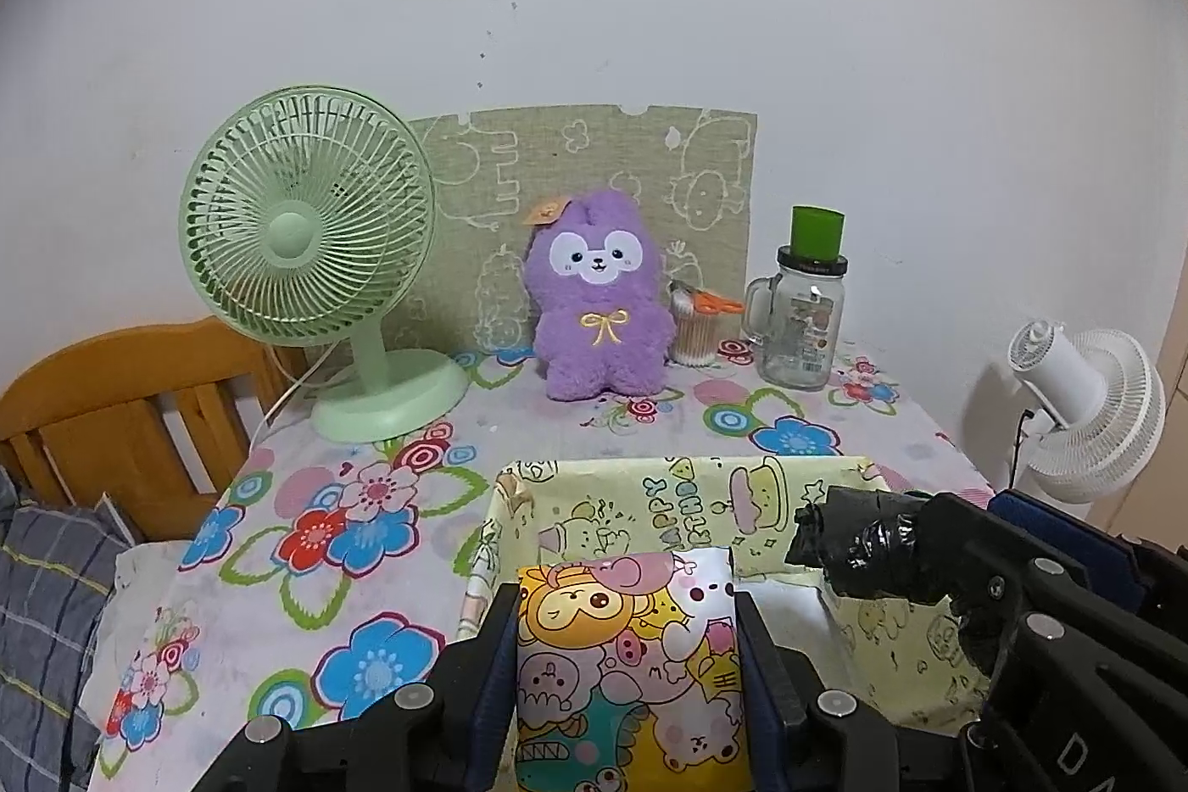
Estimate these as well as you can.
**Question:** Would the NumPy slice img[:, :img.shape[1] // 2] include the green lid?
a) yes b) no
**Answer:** b

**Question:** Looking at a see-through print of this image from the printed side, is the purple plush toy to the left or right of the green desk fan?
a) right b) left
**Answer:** a

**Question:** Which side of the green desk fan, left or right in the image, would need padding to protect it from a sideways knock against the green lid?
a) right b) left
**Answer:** a

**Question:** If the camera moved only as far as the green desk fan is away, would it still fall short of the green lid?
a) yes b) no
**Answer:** a

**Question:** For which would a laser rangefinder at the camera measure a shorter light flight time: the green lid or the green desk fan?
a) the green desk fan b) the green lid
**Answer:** a

